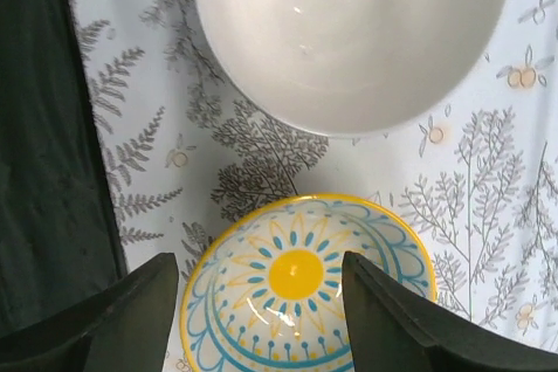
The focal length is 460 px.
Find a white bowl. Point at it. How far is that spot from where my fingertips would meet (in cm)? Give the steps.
Where the fingertips would meet: pixel (258, 263), depth ≈ 14.9 cm
White bowl: pixel (344, 23), depth ≈ 20.7 cm
Forward = object depth - fingertip depth = 20.7 - 14.9 = 5.8 cm
Right of the fingertips ≈ 3.8 cm
Down from the fingertips ≈ -10.0 cm
Distance = √(forward² + right² + down²) = √(5.8² + 3.8² + (-10.0)²) = 12.2 cm
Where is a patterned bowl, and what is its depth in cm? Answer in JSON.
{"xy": [263, 316], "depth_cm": 26.1}
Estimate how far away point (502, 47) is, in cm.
24.2
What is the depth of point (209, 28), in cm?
16.0
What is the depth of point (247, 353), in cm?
24.8
